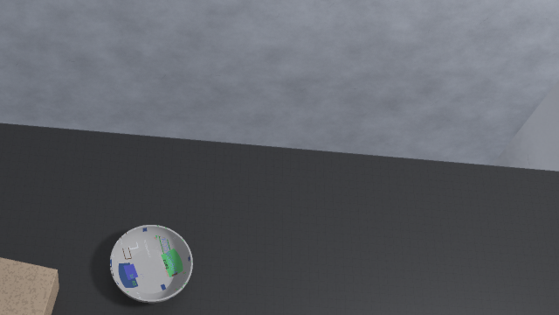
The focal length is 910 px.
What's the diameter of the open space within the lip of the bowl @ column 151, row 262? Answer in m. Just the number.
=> 0.08
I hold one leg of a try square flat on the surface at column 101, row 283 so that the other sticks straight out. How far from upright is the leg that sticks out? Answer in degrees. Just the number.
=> 0
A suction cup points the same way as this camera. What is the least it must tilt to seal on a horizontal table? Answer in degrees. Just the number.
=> 31
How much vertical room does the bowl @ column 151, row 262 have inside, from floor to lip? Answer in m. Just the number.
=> 0.02
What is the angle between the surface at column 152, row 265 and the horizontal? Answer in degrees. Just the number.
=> 0
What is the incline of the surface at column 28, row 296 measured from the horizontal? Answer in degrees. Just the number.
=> 0
